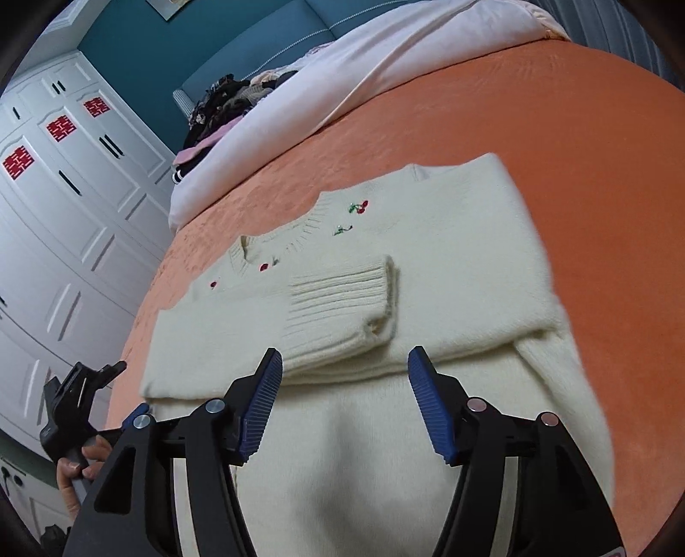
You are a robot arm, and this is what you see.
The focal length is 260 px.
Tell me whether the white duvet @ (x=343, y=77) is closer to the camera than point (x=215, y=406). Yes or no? no
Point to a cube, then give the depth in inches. The camera can't see the cube from here.
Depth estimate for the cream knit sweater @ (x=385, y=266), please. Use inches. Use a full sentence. Measured from the camera, the cream knit sweater @ (x=385, y=266) is 7 in away.
